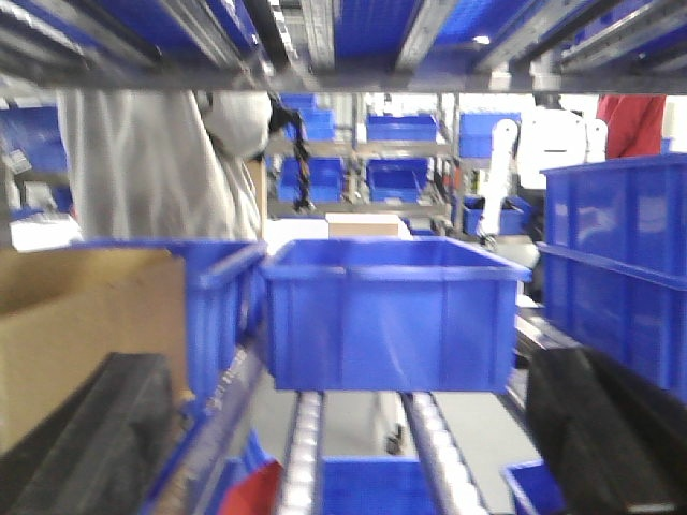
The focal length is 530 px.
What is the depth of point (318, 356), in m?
0.714
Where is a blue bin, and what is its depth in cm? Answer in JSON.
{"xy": [373, 313], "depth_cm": 69.7}
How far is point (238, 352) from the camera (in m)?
0.884
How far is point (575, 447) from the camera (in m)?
0.095
